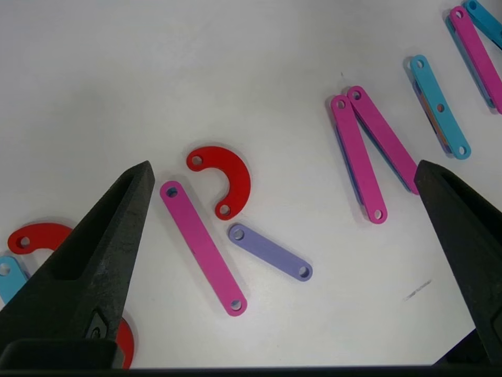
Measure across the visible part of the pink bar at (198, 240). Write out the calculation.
True size ≈ 13.1 cm
Endpoints: (166, 183), (240, 314)
Apparent size = √((240 − 166)² + (314 − 183)²) = 150 px
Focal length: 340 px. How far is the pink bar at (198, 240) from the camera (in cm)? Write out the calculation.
Distance from the camera = focal length × true size / apparent size = 340 × 13.1 / 150 = 29.7 cm
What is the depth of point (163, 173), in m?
0.30
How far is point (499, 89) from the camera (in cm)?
36.9
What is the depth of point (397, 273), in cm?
34.0
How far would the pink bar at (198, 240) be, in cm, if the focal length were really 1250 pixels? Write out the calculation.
Distance from the camera = focal length × true size / apparent size = 1250 × 13.1 / 150 = 109.2 cm
